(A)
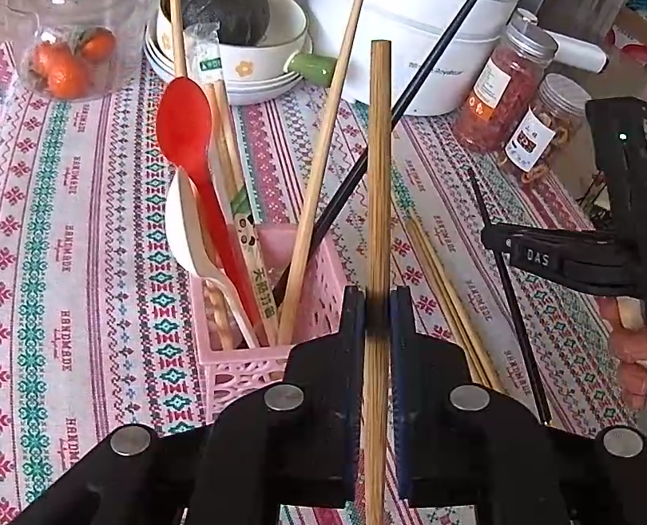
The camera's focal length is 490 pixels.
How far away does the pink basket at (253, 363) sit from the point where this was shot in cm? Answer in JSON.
{"result_cm": 22.2}
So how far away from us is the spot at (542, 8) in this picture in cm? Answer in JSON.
{"result_cm": 60.3}
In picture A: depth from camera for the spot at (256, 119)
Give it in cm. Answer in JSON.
{"result_cm": 45.3}
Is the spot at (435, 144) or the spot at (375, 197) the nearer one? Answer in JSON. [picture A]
{"result": "spot at (375, 197)"}
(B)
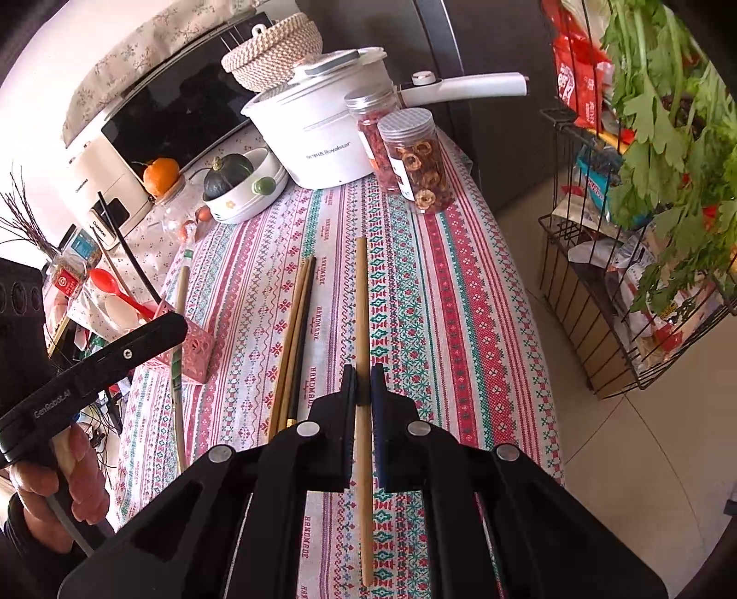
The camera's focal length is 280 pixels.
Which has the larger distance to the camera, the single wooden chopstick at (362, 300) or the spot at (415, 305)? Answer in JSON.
{"result": "spot at (415, 305)"}
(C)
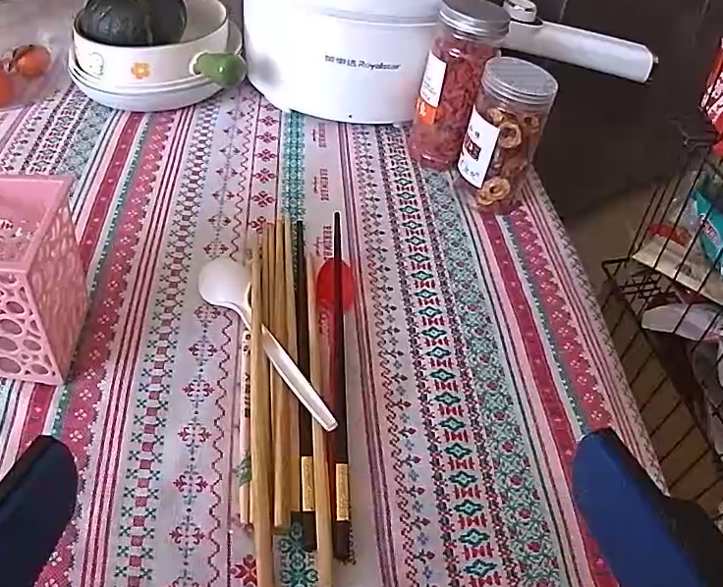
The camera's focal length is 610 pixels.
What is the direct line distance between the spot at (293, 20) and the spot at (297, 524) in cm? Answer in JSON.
{"result_cm": 39.1}
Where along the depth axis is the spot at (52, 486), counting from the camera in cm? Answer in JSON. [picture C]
{"result_cm": 9.4}
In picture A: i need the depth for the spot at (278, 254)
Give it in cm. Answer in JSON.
{"result_cm": 26.4}
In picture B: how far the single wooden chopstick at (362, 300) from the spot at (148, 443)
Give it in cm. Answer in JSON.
{"result_cm": 40.1}
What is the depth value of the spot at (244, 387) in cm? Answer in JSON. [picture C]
{"result_cm": 33.8}
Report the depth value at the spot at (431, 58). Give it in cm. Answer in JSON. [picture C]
{"result_cm": 46.8}
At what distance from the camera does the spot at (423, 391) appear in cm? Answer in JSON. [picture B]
{"result_cm": 21.9}
